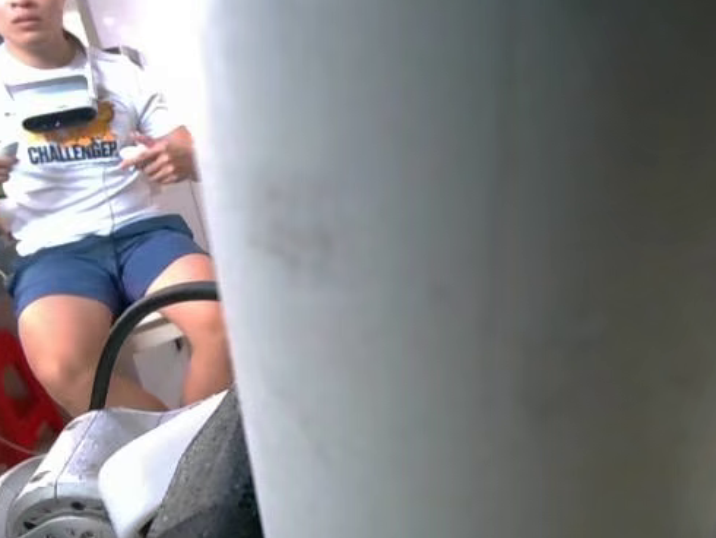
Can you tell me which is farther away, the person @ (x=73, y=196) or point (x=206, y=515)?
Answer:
The person @ (x=73, y=196).
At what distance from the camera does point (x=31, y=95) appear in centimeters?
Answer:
Approximately 120 cm.
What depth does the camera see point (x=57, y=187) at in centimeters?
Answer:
Approximately 124 cm.
